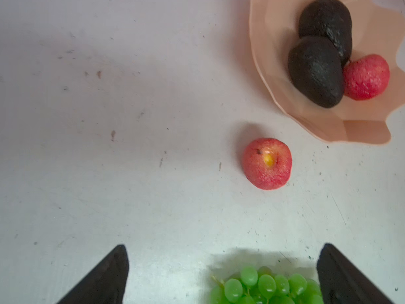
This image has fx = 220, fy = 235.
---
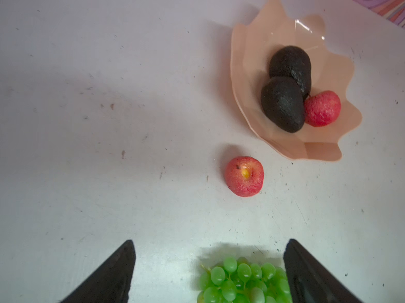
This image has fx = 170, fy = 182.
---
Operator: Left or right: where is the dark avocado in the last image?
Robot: right
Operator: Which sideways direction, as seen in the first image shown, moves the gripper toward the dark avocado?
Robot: right
